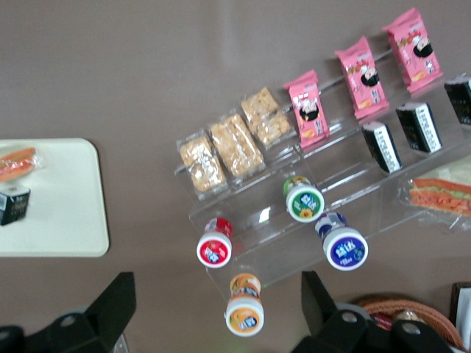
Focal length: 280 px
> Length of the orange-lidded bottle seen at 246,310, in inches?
close to 3.8 inches
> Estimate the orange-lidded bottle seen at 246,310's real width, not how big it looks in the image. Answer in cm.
I'd say 4.8 centimetres.
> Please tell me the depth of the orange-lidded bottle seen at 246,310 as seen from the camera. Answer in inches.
Maybe 15.5 inches.
